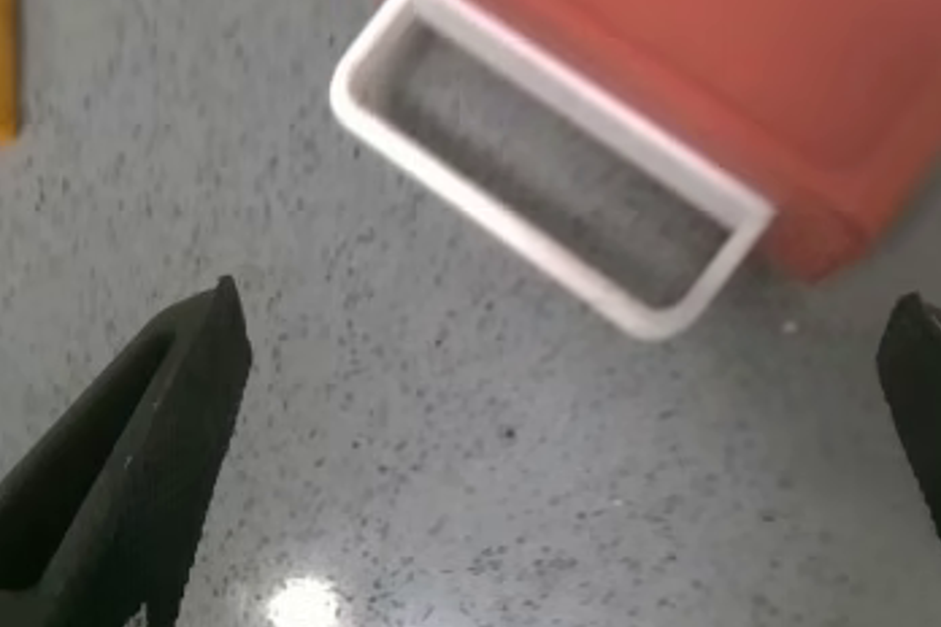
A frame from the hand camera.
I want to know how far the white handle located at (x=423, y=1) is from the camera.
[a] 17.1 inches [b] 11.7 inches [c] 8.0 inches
b
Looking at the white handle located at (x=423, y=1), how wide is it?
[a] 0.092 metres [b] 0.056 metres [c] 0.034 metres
b
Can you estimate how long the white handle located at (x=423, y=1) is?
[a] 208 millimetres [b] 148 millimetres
b
